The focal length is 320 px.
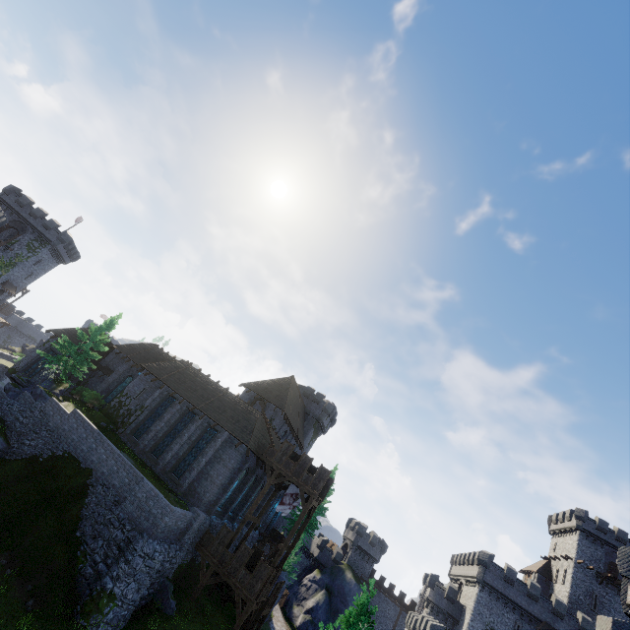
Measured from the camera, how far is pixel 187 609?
22.0 m

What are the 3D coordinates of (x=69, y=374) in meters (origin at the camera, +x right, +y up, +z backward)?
(-28.60, -6.94, -36.69)

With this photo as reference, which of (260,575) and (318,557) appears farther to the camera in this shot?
(318,557)

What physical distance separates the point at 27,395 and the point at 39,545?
14.8m

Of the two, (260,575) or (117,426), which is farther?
(117,426)

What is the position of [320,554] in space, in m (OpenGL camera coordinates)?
(0.99, -43.83, -57.59)

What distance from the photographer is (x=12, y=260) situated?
51031 mm

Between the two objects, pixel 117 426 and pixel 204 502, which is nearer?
pixel 204 502

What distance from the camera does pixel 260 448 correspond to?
30.4 m

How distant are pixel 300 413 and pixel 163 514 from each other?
29482 millimetres

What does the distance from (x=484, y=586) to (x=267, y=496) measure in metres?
35.1

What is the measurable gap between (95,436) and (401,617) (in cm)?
6095

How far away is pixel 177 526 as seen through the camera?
22016mm

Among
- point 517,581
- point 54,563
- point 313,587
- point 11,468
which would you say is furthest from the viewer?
point 313,587

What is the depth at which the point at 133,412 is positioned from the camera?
102ft

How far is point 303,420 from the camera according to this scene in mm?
51594

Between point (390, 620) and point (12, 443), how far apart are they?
63506mm

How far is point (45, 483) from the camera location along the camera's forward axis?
73.4 feet

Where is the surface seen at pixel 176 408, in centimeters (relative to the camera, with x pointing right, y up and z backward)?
(-1331, -895, -3031)

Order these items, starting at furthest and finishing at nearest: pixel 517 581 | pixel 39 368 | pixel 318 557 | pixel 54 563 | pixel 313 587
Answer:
1. pixel 318 557
2. pixel 313 587
3. pixel 517 581
4. pixel 39 368
5. pixel 54 563

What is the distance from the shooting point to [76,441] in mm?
25016

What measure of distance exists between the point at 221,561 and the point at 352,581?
4163 centimetres

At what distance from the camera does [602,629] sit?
16094 mm
